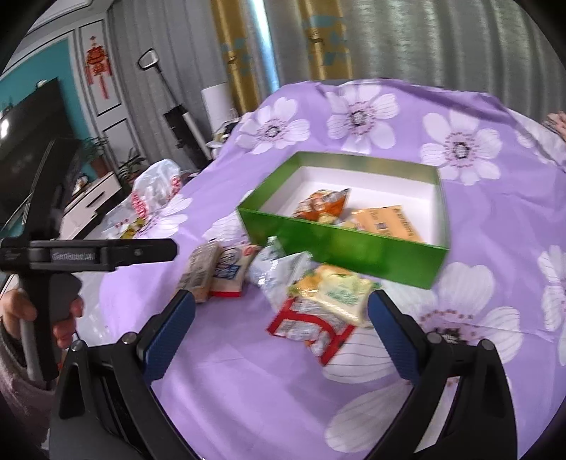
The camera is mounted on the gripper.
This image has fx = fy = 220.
Compute the depth of the spot at pixel (327, 335) in camera coordinates. Answer in centimeters. A rough figure will do.
19
What's the camera-distance offset of the spot at pixel (267, 253) beyond the spot at pixel (262, 400)? Answer in centimeters. A rough figure will do.
9
Report the point-to-point distance between the spot at pixel (172, 110) and the spot at pixel (262, 400). Answer in centimeters. A rough figure will do.
145
